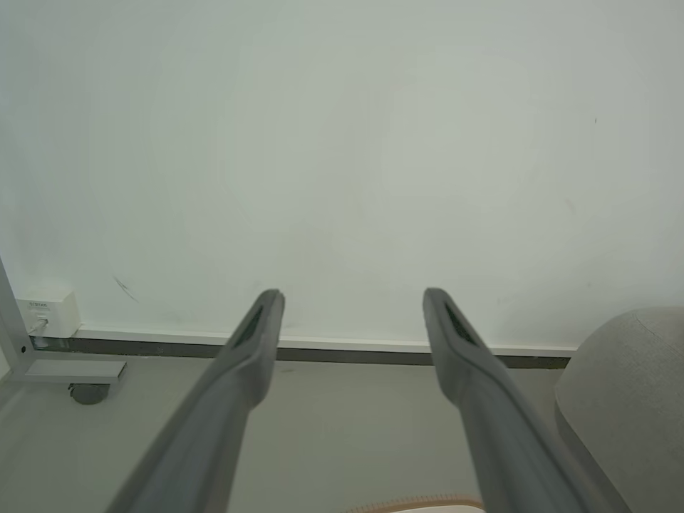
1. which one is more distant pixel (591, 45) or pixel (171, 372)
Reply in plain English.
Between pixel (591, 45) and pixel (171, 372), the object deeper in the scene is pixel (171, 372).
2. Is it more than 40 centimeters from the camera to pixel (503, 136)? Answer yes or no.
Yes.
3. Which is farther away in this picture, pixel (229, 159) or pixel (487, 401)? Reply in plain English.
Of pixel (229, 159) and pixel (487, 401), the camera is farther from pixel (229, 159).
4. Tell me if pixel (29, 408) is nearer to the camera than 30 centimeters. Answer yes or no.
No.
5. Does pixel (196, 204) lie beyond 100 centimeters of the camera? Answer yes or no.
No.
6. Pixel (29, 408) from pixel (171, 372), distance? Round it. Reply in plain English.
Pixel (29, 408) and pixel (171, 372) sit about 25 centimeters from each other.
7. Give the 3D distance separating pixel (503, 136) and pixel (229, 159). Round it. Reply in plain English.
Straight-line distance, pixel (503, 136) to pixel (229, 159): 50 centimeters.
